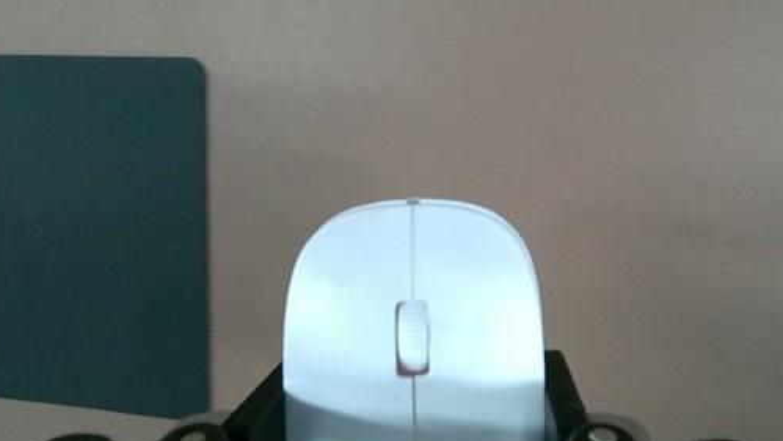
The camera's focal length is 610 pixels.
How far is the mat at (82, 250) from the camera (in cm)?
35.9
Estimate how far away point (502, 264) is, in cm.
13.1
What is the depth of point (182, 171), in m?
0.34
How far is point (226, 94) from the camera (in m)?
0.33
